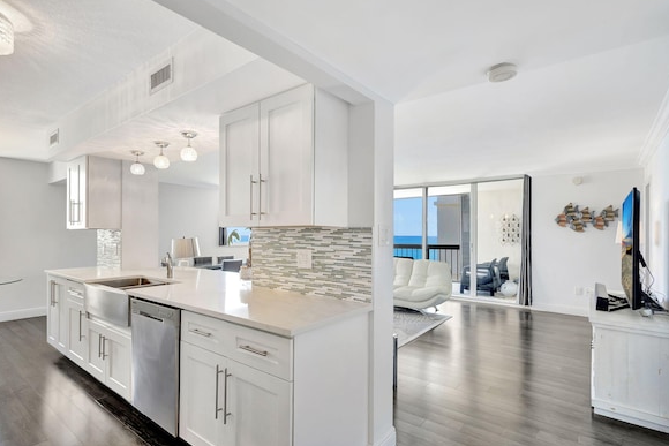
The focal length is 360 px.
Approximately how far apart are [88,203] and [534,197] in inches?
256

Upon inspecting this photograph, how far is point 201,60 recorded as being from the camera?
6.28 feet

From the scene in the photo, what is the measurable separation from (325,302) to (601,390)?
84.8 inches

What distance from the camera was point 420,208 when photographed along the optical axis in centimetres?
756

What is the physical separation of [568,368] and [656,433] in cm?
106

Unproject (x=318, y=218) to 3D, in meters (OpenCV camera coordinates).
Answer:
(-0.09, -0.03, 1.93)

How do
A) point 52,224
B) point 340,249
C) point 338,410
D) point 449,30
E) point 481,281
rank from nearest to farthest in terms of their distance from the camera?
point 449,30 < point 338,410 < point 340,249 < point 52,224 < point 481,281

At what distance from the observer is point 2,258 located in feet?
16.1

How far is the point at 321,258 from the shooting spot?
2.29m

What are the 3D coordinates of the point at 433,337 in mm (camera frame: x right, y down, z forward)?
(1203, 1396, 4401)

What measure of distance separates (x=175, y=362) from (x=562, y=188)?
6.16 metres

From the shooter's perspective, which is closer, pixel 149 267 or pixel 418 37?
pixel 418 37

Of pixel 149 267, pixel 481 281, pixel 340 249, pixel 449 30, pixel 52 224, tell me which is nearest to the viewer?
pixel 449 30

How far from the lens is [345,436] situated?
6.07ft

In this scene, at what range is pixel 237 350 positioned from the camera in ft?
5.80

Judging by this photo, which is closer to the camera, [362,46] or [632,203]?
[362,46]

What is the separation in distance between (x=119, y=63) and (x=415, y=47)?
1.96 metres

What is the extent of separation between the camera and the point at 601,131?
142 inches

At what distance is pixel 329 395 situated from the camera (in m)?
1.76

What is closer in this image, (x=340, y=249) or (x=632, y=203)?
(x=340, y=249)

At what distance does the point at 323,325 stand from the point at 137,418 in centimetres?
172

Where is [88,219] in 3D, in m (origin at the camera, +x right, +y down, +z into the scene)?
(-2.65, -0.04, 3.74)

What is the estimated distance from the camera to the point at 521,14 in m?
1.35
